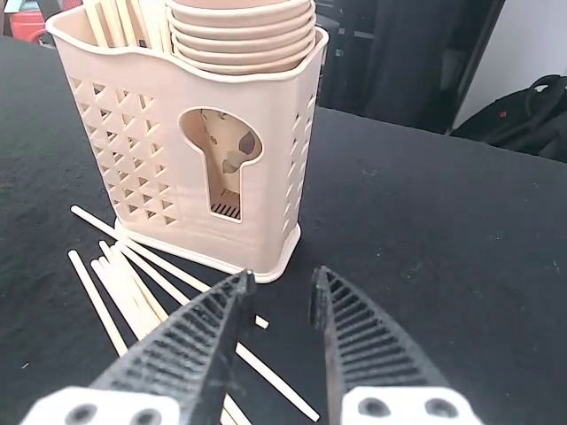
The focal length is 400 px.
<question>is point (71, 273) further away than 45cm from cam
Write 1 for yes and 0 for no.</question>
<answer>0</answer>
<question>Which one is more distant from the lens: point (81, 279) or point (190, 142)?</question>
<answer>point (81, 279)</answer>
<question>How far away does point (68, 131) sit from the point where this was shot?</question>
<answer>41.1cm</answer>
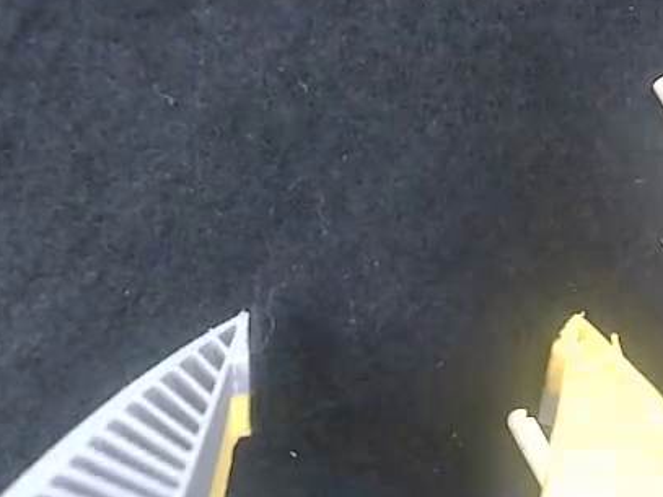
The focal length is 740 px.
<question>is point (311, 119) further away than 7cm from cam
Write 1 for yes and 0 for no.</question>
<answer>1</answer>
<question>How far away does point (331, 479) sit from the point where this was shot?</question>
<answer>15.2cm</answer>
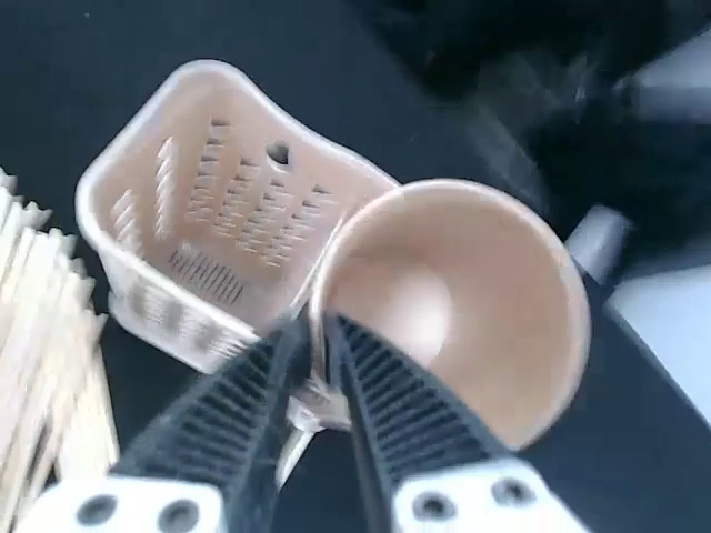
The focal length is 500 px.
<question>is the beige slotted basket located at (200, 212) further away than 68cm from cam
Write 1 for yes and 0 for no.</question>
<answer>0</answer>
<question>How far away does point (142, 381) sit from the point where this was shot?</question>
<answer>29.1cm</answer>
